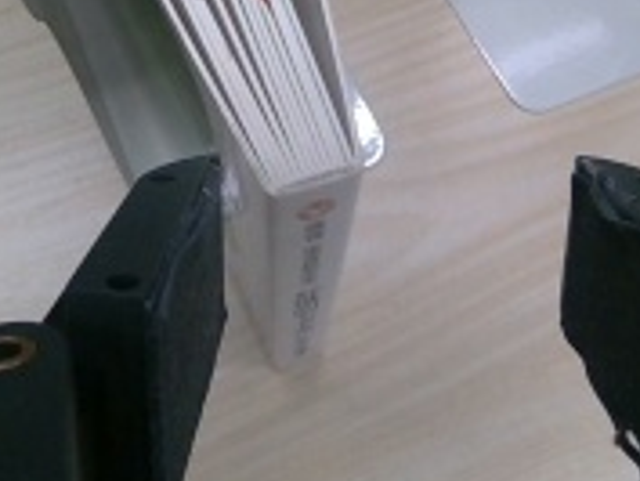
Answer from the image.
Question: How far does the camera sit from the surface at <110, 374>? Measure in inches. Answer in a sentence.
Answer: Along the camera's viewing axis, the surface at <110, 374> is 3.0 in out.

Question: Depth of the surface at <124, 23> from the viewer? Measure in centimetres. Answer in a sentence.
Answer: In camera coordinates, the surface at <124, 23> has a depth of 28.3 cm.

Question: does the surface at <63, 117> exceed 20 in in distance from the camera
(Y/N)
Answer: N.

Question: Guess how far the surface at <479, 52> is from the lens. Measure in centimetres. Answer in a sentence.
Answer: Seen from the camera, the surface at <479, 52> lies at a depth of 28.7 cm.

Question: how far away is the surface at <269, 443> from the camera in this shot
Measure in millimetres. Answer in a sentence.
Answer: Looking through the camera, the surface at <269, 443> is about 232 mm away.

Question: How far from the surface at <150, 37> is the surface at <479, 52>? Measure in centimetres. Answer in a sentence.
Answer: The actual distance between the surface at <479, 52> and the surface at <150, 37> is close to 12.1 cm.

